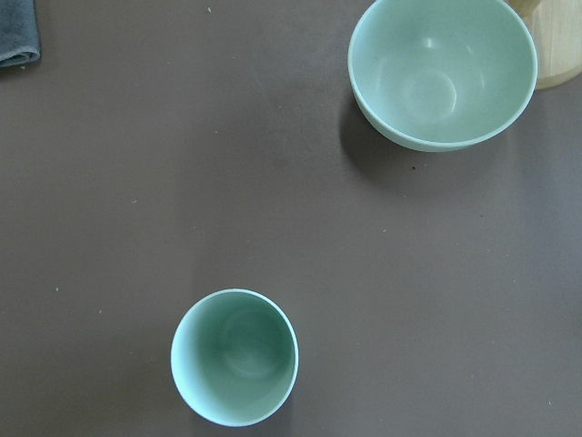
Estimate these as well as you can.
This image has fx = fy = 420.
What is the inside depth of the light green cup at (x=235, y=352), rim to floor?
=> 0.08 metres.
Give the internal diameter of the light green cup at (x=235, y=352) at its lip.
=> 0.07 metres.
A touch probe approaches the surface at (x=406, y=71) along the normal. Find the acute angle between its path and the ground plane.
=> 76 deg.
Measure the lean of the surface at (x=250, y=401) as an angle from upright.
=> 5 deg.
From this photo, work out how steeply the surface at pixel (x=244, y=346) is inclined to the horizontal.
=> 2 deg.
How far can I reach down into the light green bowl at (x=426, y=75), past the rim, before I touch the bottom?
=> 0.05 metres.
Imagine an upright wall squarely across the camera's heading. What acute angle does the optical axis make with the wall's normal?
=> 78 deg.
